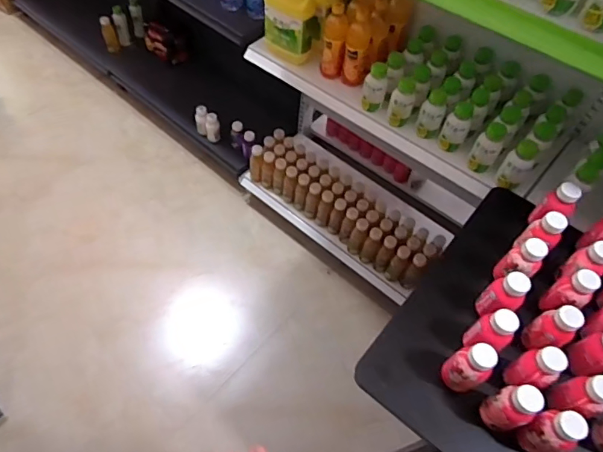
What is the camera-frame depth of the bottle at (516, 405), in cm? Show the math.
Edges: (482, 421), (542, 393)
Actual size parallel to the image plane ≈ 10.6 cm
Apparent size = √((542 − 482)² + (421 − 393)²) = 66 px
Focal length ≈ 460 px
Depth = focal length × actual size ÷ apparent size = 460 × 10.6 ÷ 66 = 73.9 cm
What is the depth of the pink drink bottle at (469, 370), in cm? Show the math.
Edges: (443, 383), (497, 351)
Actual size parallel to the image plane ≈ 10.4 cm
Apparent size = √((497 − 443)² + (383 − 351)²) = 63 px
Depth = focal length × actual size ÷ apparent size = 460 × 10.4 ÷ 63 = 75.9 cm
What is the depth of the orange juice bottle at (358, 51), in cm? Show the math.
Edges: (361, 8), (350, 86)
Actual size parallel to the image plane ≈ 21.3 cm
Apparent size = √((361 − 350)² + (86 − 8)²) = 79 px
Depth = focal length × actual size ÷ apparent size = 460 × 21.3 ÷ 79 = 124.0 cm
